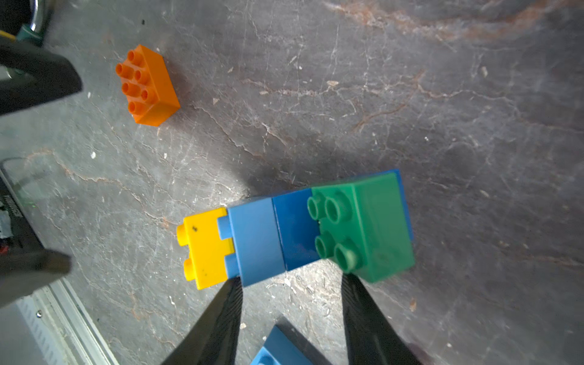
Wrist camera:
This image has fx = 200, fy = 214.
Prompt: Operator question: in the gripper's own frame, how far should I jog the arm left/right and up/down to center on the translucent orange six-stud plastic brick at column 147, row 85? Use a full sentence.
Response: To center the translucent orange six-stud plastic brick at column 147, row 85 on the tool axis, the gripper moves 11.0 cm left and 7.6 cm up.

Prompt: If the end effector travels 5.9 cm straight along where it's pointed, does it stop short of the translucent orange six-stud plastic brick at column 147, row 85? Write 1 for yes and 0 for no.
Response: 1

